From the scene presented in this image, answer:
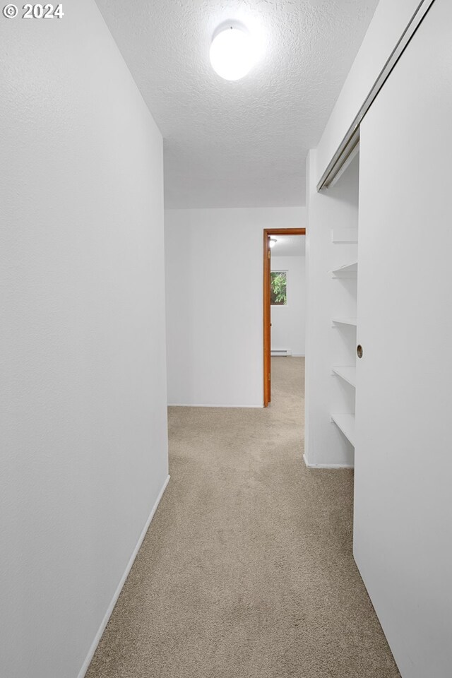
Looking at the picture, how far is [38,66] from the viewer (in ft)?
3.06

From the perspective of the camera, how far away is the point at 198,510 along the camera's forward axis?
2.16m

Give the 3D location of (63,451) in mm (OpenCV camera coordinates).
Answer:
(-485, 335, 1061)

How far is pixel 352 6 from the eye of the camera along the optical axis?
134 cm

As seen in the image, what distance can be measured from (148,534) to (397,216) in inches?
75.9

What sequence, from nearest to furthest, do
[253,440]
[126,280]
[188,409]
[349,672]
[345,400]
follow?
[349,672] → [126,280] → [345,400] → [253,440] → [188,409]

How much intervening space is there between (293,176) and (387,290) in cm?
224

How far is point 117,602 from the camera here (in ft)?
4.87

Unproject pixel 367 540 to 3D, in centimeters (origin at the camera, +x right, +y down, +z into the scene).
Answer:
(60, 86, 151)

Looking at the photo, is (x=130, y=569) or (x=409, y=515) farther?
(x=130, y=569)

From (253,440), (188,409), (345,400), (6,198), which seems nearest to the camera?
(6,198)

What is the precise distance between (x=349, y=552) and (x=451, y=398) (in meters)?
1.29

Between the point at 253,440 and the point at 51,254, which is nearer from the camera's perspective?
the point at 51,254

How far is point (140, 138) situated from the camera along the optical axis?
189 cm

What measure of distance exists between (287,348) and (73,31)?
766 cm

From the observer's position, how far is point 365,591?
1540mm

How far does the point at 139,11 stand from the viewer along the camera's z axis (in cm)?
135

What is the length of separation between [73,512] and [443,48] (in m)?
1.66

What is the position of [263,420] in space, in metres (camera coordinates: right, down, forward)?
(0.40, 0.88, 3.85)

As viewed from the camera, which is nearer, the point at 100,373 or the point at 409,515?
the point at 409,515

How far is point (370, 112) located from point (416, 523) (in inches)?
60.3

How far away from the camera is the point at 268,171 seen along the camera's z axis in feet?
9.89

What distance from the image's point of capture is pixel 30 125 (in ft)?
2.96
